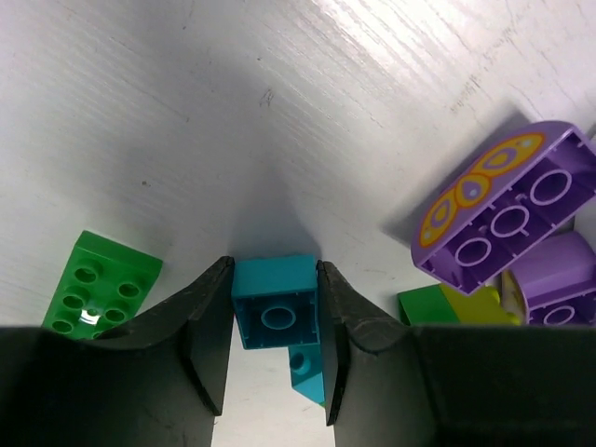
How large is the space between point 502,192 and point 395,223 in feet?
0.139

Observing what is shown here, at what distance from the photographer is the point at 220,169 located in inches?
4.99

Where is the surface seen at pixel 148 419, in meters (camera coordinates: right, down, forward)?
(-0.025, 0.033, 0.063)

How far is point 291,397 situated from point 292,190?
0.465 ft

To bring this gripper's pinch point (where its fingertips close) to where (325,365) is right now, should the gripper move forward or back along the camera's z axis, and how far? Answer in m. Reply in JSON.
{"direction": "back", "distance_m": 0.036}

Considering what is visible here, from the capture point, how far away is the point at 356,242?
152 mm

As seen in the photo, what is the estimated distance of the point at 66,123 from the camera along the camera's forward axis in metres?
0.113

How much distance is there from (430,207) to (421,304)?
0.051 metres

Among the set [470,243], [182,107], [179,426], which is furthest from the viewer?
[470,243]

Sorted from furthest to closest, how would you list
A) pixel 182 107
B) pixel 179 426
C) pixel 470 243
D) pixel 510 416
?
pixel 470 243, pixel 182 107, pixel 179 426, pixel 510 416

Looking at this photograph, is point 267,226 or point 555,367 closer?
point 555,367

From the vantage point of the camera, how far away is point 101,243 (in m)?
0.136

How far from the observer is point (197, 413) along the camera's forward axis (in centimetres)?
8.6

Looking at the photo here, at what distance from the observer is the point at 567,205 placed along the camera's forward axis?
0.123m

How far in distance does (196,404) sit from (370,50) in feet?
0.352

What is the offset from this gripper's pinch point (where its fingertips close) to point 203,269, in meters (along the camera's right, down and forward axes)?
(-0.031, 0.001, 0.003)

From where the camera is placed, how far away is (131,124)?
115mm

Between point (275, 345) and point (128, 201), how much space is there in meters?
0.078

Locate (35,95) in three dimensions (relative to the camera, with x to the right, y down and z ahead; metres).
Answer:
(-0.076, -0.039, 0.107)

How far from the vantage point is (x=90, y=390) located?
46 millimetres

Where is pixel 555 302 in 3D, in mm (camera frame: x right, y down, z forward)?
(110, 31, 150)

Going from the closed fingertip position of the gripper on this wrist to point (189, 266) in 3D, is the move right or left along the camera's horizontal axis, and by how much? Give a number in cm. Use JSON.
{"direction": "left", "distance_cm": 3.7}

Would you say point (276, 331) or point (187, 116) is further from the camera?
point (276, 331)

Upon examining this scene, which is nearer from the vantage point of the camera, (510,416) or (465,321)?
(510,416)

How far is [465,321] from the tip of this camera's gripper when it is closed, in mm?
82

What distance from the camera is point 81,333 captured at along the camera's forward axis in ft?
0.495

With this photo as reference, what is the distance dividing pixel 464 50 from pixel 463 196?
0.152ft
